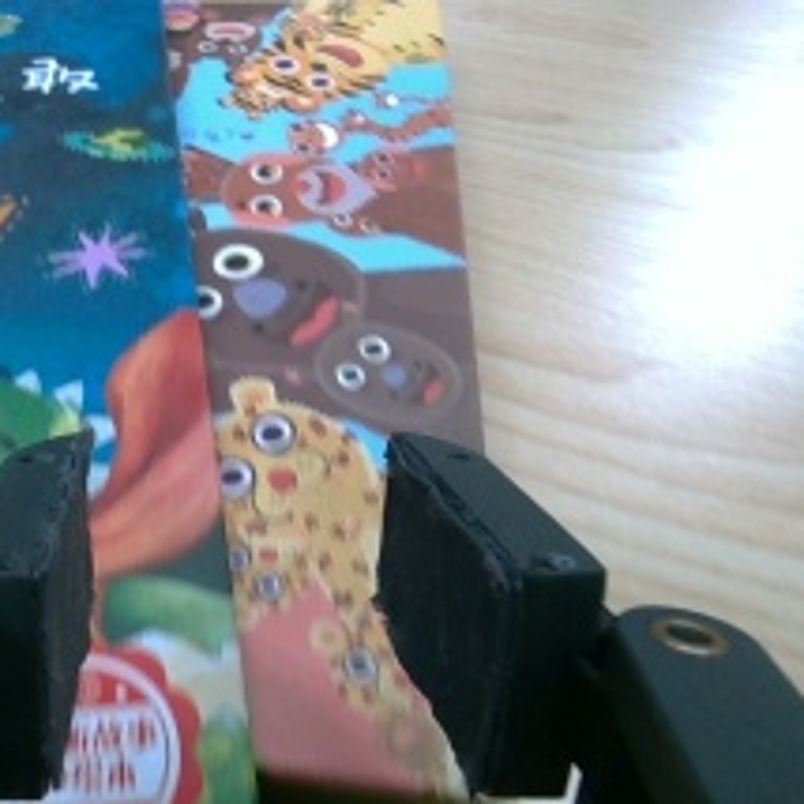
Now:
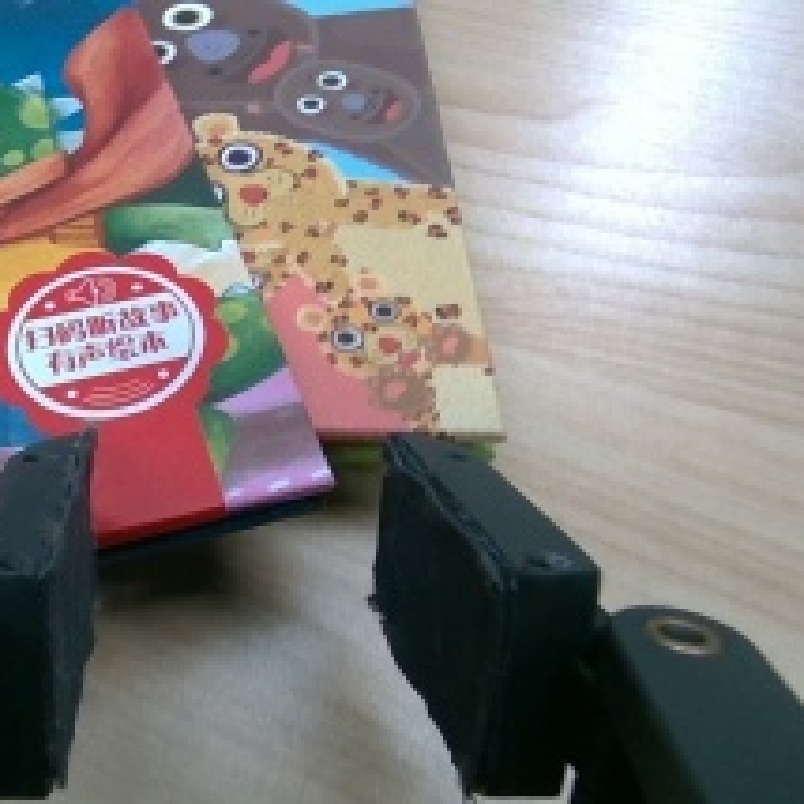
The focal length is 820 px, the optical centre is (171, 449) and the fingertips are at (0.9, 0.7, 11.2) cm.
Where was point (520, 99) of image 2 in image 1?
[573, 353]
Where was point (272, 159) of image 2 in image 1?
[305, 439]
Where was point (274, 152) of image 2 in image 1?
[308, 430]
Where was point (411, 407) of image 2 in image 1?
[418, 759]
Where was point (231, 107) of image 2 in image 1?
[269, 371]
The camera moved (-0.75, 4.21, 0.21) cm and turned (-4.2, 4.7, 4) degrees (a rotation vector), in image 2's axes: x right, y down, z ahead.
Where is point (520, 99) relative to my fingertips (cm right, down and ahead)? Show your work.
In image 1: (573, 353)
Lens distortion: small
Corrected for the turn = (573, 353) rotated by (4.2, -4.7, -4) degrees = (488, 271)
Parallax in y = 271 - 99 = 172 px
Pixels from centre = 271 - 449 = -178 px
Depth = (focal length * move down - pixels from centre * move ahead) / parallax = (820 * 4.21 - (-178) * 0.21) / 172 = (3452.2 - (-37.38)) / 172 = 3489.58 / 172 = 20.3 cm
Right of the camera = (x - centre x) * depth / focal length = (520 - 171) * 20.3 / 820 = 8.6 cm
Down from the camera = (y - centre y) * depth / focal length = (99 - 449) * 20.3 / 820 = -8.7 cm
From the fingertips = (right, down, depth) - fingertips = (8.6, -8.7, 20.3) - (0.9, 0.7, 11.2) = (7.7, -9.4, 9.1) cm
Would closing now pinch that exact spot? no
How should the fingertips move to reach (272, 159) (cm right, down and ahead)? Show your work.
In image 1: (305, 439)
Lens distortion: small
Corrected for the turn = (305, 439) rotated by (4.2, -4.7, -4) degrees = (234, 372)
Parallax in y = 372 - 159 = 213 px
Pixels from centre = 372 - 449 = -77 px
Depth = (focal length * move down - pixels from centre * move ahead) / parallax = (820 * 4.21 - (-77) * 0.21) / 213 = (3452.2 - (-16.17)) / 213 = 3468.37 / 213 = 16.3 cm
Right of the camera = (x - centre x) * depth / focal length = (272 - 171) * 16.3 / 820 = 2.0 cm
Down from the camera = (y - centre y) * depth / focal length = (159 - 449) * 16.3 / 820 = -5.8 cm
From the fingertips = (right, down, depth) - fingertips = (2.0, -5.8, 16.3) - (0.9, 0.7, 11.2) = (1.1, -6.5, 5.1) cm
Would closing now pinch that exact spot? no
